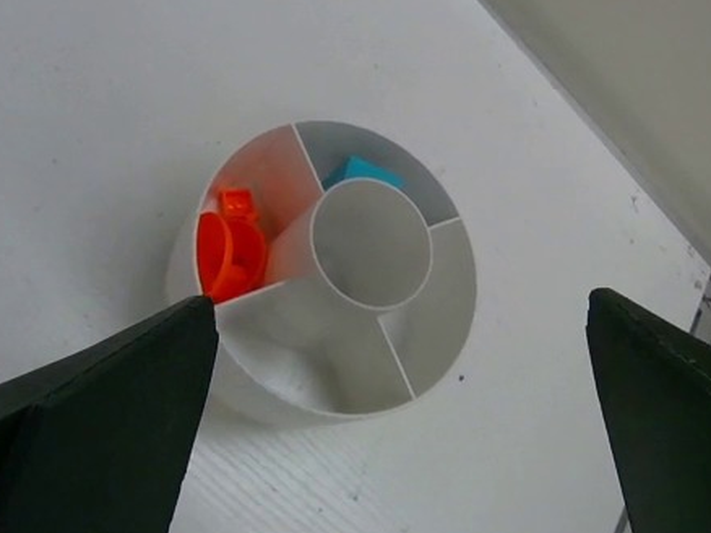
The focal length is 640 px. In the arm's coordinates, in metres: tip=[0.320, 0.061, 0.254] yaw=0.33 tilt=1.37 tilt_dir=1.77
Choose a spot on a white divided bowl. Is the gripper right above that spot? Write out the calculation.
White divided bowl: at (357, 324)
Where the gripper would land: (176, 435)
Offset right in the picture ≈ 0.052 m
Offset up in the picture ≈ 0.040 m
Picture right, in the arm's axes = (cos(yaw), sin(yaw)) = (cos(0.33), sin(0.33)) = (0.946, 0.324)
Picture up, in the arm's axes = (-sin(yaw), cos(yaw)) = (-0.324, 0.946)
Move = offset right * picture right + offset up * picture up = 0.052 * (0.946, 0.324) + 0.040 * (-0.324, 0.946) = (0.036, 0.055) m
New position = tip + move = (0.320, 0.061) + (0.036, 0.055) = (0.356, 0.116) m
Length of the move = sqrt(0.036^2 + 0.055^2) = 0.066 m
Lined up (within 0.02 m)? 0.066 >= 0.02, so no
